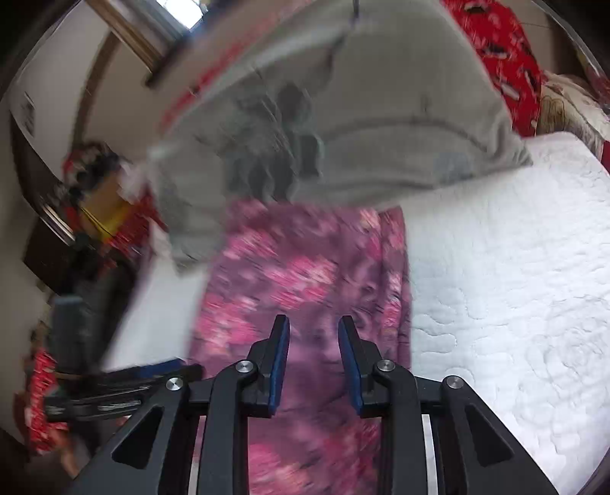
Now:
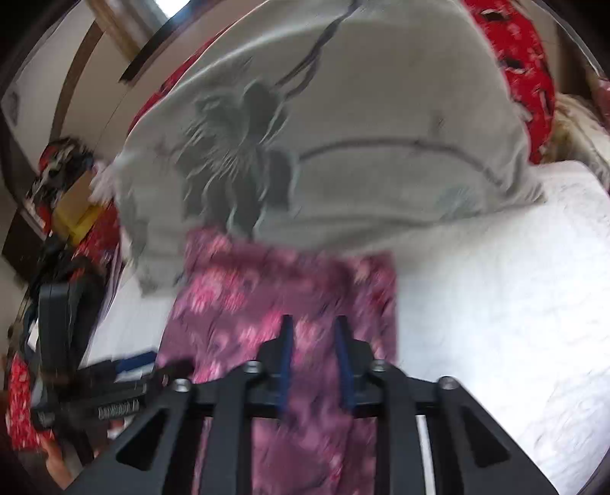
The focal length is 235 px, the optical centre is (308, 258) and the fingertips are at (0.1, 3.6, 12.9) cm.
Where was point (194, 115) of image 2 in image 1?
[234, 110]
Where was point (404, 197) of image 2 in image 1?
[407, 163]
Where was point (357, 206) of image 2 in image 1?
[371, 173]
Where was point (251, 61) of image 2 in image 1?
[280, 66]
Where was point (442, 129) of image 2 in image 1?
[430, 107]
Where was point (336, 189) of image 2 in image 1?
[354, 160]
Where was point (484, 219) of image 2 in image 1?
[477, 181]
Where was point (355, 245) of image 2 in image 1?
[371, 204]
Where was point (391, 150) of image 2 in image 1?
[394, 128]
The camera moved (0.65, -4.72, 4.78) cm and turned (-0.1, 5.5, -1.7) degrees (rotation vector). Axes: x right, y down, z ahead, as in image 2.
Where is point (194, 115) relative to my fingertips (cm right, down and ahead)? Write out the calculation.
Match in image 1: (234, 110)
Lens distortion: too large to triangulate
Depth ≈ 20.1 cm
Right of the camera ≈ -12.5 cm
Down from the camera ≈ -15.7 cm
Offset = (right, down, depth) − fingertips = (-12.5, -15.7, 20.1) − (0.1, 3.6, 12.9) = (-12.6, -19.3, 7.2) cm
Is that point where the fingertips would close? no
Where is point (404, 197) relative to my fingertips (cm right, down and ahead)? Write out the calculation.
Match in image 1: (407, 163)
Lens distortion: too large to triangulate
Depth ≈ 18.5 cm
Right of the camera ≈ 8.3 cm
Down from the camera ≈ -5.2 cm
Offset = (right, down, depth) − fingertips = (8.3, -5.2, 18.5) − (0.1, 3.6, 12.9) = (8.2, -8.8, 5.6) cm
Is that point where the fingertips would close? no
